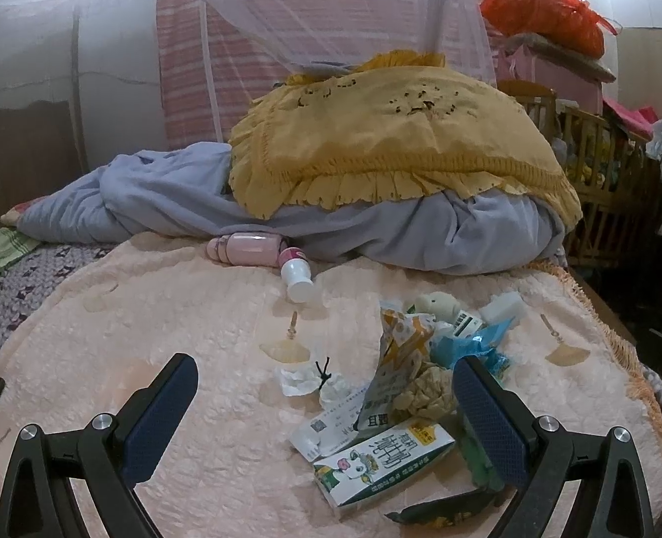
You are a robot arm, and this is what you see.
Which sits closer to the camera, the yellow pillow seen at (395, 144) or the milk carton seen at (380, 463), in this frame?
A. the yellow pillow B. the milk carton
B.

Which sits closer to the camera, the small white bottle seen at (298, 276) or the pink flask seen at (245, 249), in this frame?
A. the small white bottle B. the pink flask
A.

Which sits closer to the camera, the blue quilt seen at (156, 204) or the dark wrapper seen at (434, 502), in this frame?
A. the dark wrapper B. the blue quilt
A.

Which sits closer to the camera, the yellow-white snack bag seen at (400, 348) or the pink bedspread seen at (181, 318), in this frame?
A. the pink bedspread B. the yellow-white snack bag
B.

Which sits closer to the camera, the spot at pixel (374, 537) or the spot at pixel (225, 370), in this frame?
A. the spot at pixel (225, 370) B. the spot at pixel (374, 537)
B.

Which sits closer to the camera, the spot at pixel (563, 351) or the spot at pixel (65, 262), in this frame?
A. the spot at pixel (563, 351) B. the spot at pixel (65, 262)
A.

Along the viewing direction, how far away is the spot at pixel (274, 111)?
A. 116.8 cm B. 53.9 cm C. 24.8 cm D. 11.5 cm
B.

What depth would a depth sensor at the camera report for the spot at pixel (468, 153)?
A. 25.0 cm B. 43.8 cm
B.

